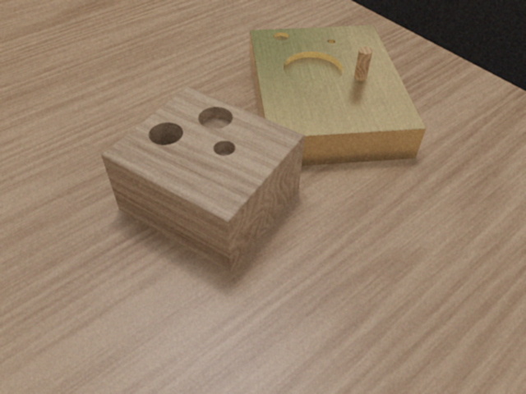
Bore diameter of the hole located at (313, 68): 5.0 centimetres
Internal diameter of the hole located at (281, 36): 1.4 centimetres
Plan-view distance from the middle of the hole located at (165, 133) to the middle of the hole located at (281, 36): 17.7 centimetres
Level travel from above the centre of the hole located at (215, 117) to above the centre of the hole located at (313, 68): 11.9 centimetres
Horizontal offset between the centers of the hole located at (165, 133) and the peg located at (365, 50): 17.2 centimetres
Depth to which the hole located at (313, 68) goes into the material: 0.6 centimetres
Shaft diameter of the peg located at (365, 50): 1.1 centimetres
